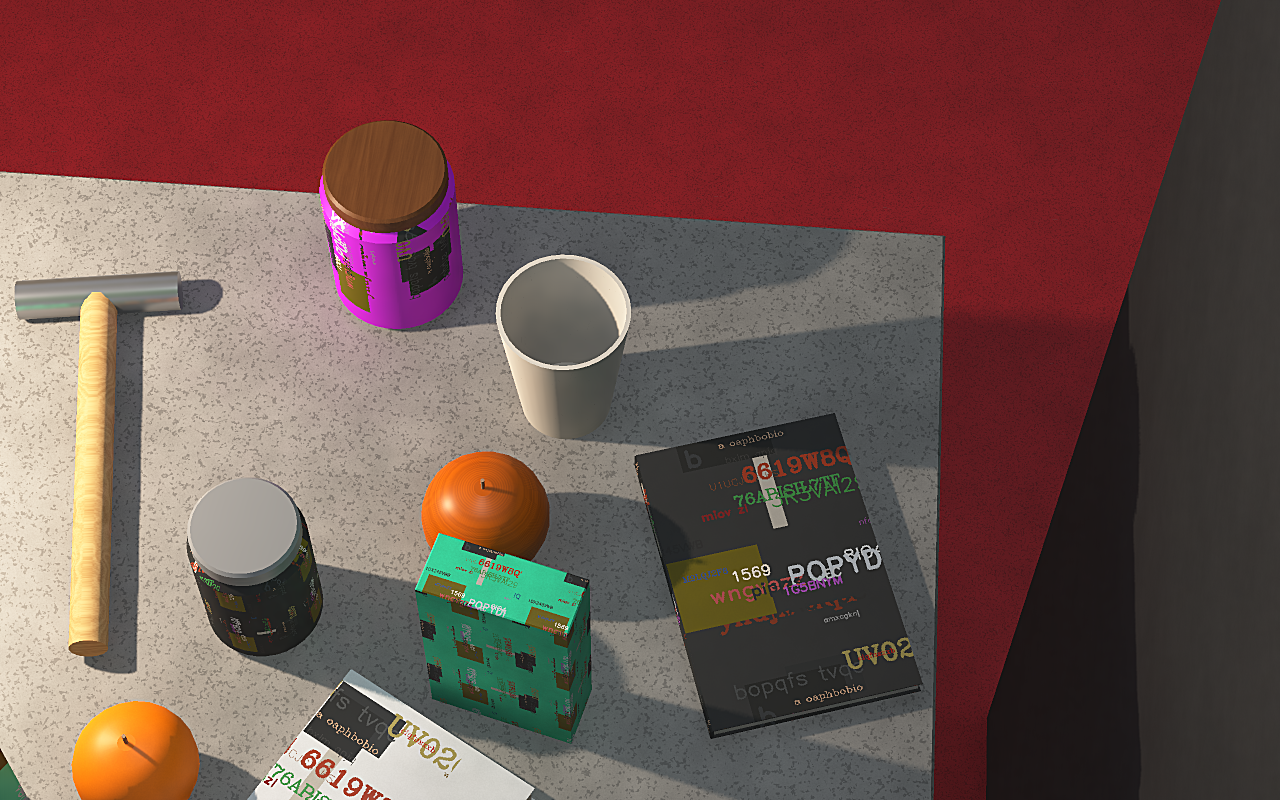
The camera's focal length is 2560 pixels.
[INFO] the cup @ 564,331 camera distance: 6 ft.
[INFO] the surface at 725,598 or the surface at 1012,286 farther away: The surface at 1012,286.
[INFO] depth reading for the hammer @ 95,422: 6 ft.
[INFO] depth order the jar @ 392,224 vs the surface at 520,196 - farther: The surface at 520,196.
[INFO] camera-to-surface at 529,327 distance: 6 ft.
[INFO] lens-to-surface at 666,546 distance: 5 ft.
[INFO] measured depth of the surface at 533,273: 5 ft.
